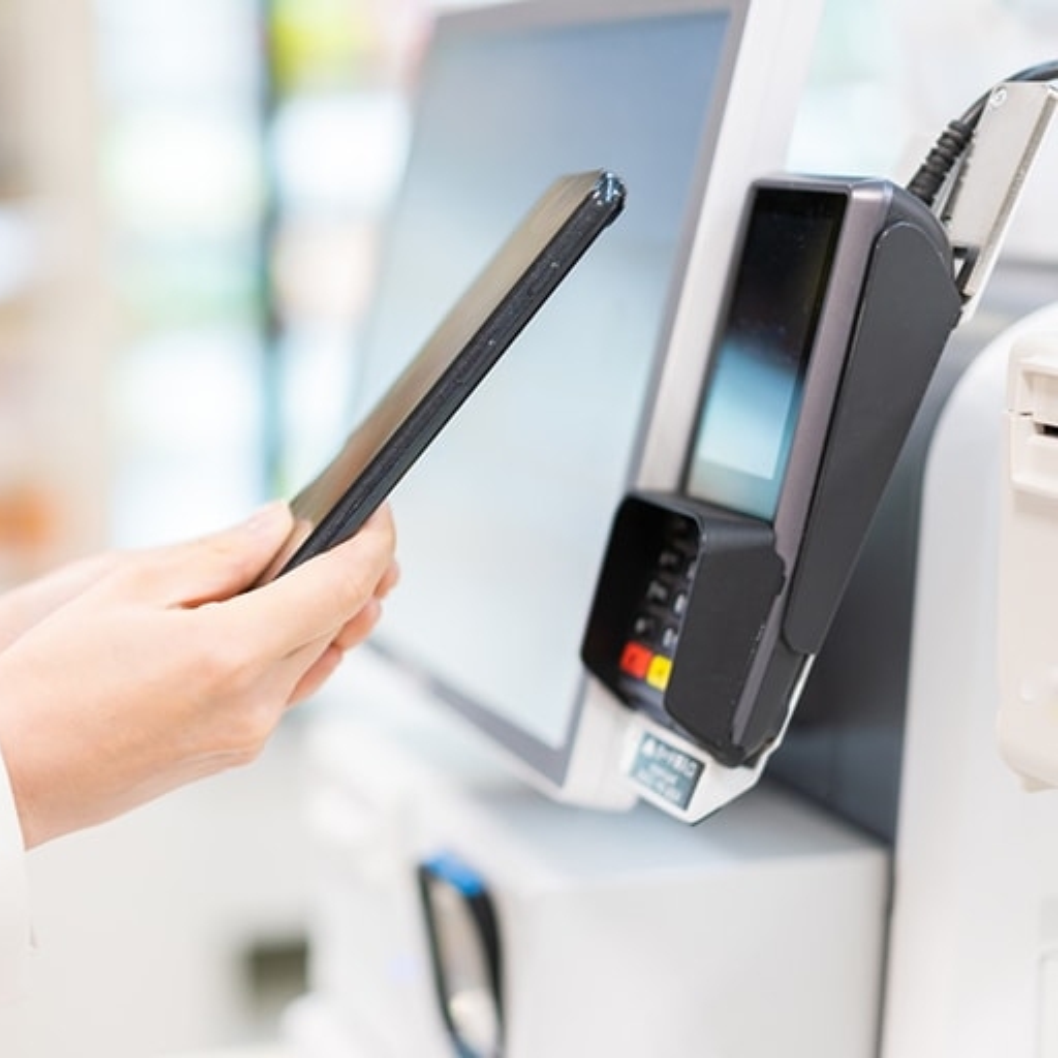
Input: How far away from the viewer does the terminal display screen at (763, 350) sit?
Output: Around 81.9cm.
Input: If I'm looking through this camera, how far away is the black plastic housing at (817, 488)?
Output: 80.3cm from the camera.
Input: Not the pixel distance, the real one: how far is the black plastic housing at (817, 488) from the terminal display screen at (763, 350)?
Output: I'd say 4.7cm.
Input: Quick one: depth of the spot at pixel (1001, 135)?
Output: The depth is 79.1cm.
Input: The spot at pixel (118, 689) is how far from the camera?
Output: 82.5cm, roughly.
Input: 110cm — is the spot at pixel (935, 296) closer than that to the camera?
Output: Yes.
